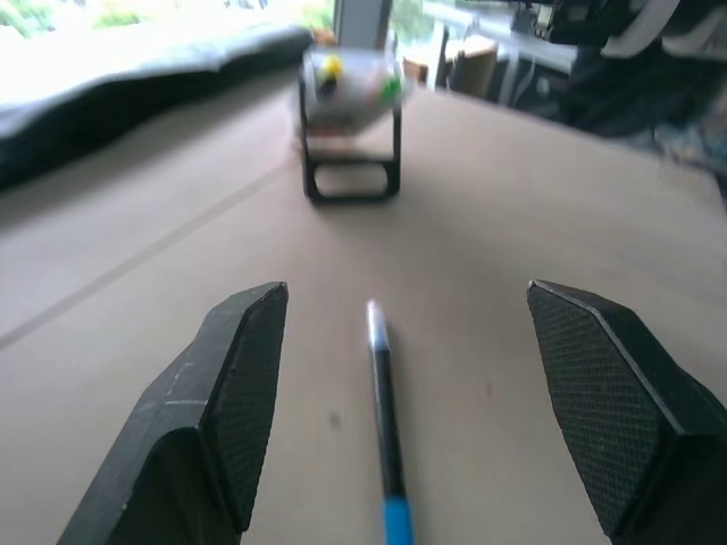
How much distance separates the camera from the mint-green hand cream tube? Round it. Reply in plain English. I don't see a mint-green hand cream tube.
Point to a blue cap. (384,425)
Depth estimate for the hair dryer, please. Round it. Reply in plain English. I don't see any hair dryer in this image.
